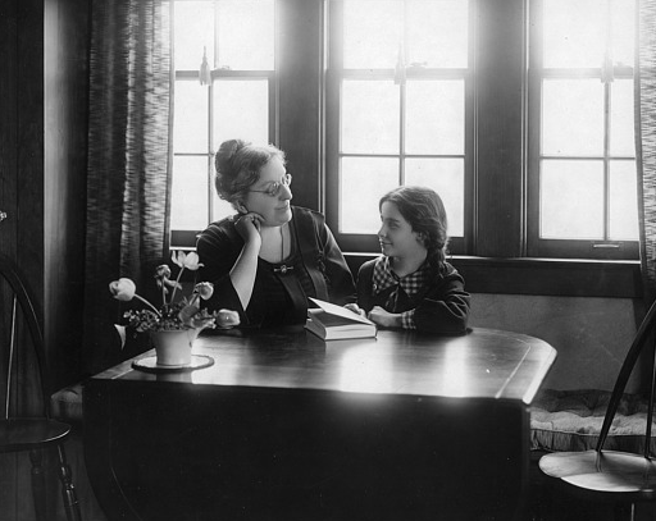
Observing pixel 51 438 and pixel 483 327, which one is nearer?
pixel 51 438

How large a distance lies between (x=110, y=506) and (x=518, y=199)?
1.88 meters

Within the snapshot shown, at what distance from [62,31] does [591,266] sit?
7.08 feet

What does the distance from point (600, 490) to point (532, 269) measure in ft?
3.77

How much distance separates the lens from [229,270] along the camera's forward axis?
301 cm

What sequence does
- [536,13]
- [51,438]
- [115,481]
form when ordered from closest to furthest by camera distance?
[115,481]
[51,438]
[536,13]

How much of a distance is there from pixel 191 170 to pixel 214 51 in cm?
49

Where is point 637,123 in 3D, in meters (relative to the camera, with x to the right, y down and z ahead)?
(1.09, -0.48, 3.05)

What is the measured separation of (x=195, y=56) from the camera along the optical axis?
3590 millimetres

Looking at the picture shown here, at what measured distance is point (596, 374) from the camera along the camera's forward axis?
3263 mm

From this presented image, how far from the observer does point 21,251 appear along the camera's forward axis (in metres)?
3.28

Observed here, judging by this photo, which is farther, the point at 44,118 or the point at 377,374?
the point at 44,118

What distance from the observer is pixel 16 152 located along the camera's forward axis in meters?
3.25

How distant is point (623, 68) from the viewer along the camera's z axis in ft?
10.5

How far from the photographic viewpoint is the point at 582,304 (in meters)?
3.25

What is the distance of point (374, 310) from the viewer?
2.89m

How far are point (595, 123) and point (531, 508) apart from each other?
4.69ft

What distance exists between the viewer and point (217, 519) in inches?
82.2

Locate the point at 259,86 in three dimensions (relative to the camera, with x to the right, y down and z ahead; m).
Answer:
(-0.28, -0.71, 3.55)

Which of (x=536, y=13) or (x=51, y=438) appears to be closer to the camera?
(x=51, y=438)

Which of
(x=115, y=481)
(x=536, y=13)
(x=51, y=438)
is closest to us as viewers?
(x=115, y=481)

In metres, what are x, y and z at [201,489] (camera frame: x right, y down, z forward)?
(-0.30, 0.54, 2.09)

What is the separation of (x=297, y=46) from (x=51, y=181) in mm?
1064
